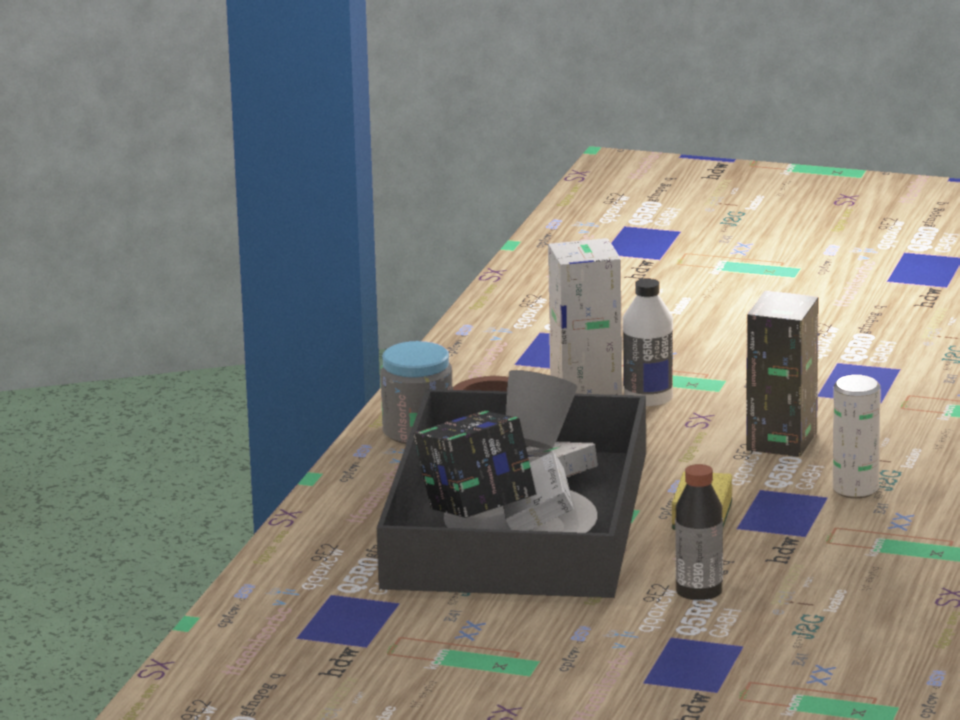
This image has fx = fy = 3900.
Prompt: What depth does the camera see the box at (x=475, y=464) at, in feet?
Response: 14.1

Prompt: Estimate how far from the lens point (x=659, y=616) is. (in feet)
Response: 13.8

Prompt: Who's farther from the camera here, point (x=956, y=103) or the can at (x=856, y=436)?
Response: point (x=956, y=103)

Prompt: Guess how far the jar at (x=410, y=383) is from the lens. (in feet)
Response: 15.1

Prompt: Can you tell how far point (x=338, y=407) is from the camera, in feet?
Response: 19.0

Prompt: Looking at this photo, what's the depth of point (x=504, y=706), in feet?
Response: 13.2

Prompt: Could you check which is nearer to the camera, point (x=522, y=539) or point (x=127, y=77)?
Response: point (x=522, y=539)

